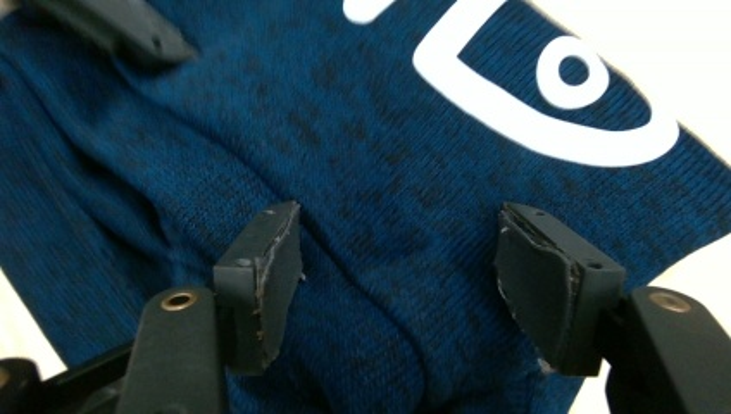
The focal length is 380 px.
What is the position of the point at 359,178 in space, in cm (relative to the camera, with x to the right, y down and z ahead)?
(-0.2, -0.8, 11.3)

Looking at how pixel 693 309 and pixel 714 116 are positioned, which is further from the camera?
pixel 714 116

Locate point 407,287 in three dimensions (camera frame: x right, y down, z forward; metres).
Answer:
(0.011, 0.021, 0.099)

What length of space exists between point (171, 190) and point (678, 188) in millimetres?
147

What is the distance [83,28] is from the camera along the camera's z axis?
144mm

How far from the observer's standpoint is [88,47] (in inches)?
5.90

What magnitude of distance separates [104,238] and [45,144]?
0.048 metres

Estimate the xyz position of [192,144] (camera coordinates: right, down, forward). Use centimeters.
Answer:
(-5.5, -2.0, 12.0)

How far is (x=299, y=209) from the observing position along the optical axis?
0.325 feet

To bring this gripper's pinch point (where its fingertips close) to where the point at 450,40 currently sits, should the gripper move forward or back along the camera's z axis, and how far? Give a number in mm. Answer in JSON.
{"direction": "forward", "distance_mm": 26}

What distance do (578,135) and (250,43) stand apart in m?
0.123

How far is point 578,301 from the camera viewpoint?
6.6cm

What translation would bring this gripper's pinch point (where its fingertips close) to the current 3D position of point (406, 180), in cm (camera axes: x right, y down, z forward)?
(0.3, -1.4, 0.0)

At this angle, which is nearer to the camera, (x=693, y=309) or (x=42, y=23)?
(x=693, y=309)

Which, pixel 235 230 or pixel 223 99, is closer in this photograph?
pixel 235 230

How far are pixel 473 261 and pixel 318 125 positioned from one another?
0.064 metres

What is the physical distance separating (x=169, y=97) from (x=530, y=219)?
11.8cm

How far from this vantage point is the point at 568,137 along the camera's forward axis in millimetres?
119

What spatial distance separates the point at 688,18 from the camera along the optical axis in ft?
0.526

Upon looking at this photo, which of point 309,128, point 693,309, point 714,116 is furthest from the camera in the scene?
point 714,116

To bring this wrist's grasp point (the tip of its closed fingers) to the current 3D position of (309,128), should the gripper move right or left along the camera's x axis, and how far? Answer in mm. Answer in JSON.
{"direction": "left", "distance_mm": 27}

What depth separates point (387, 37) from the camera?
136 millimetres

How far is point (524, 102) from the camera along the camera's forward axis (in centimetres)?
12.4

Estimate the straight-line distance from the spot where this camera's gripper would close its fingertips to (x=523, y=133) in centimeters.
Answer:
5.2

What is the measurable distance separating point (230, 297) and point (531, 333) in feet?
0.203

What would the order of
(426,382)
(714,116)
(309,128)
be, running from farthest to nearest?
(714,116), (309,128), (426,382)

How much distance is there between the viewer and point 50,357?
0.142 meters
